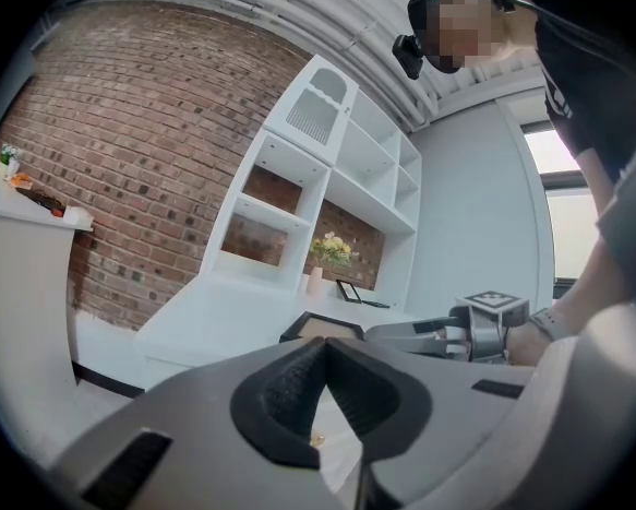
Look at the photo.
Does the camera see point (289, 309) at a greater distance than point (433, 228)? Yes or no?
Answer: No
How far does the camera sit from point (390, 172) in cm?
Answer: 84.6
How much distance lies between point (298, 164) and point (466, 325), point to point in cm?
Answer: 67.5
Estimate the camera's range to point (466, 325). (in cm)
Answer: 12.5
Distance from camera: which is greater, point (249, 315) or point (366, 166)?
Answer: point (366, 166)
Camera distance of point (298, 164) in cm?
Answer: 59.4
